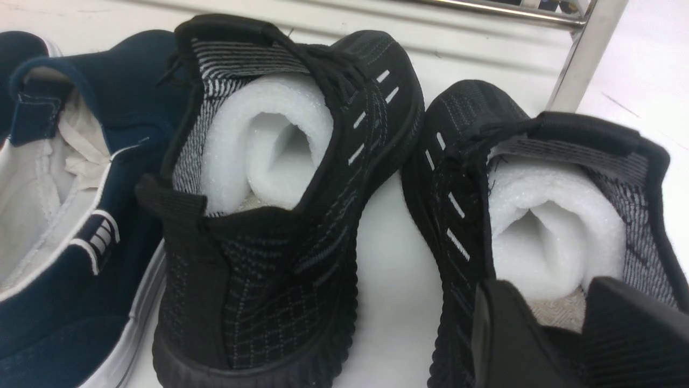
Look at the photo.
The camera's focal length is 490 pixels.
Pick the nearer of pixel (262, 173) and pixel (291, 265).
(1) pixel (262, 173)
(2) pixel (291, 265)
(2) pixel (291, 265)
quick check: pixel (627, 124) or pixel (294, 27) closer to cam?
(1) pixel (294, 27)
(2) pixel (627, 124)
(2) pixel (627, 124)
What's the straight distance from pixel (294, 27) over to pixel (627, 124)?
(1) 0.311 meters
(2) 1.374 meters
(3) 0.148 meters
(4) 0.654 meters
(1) 0.311 meters
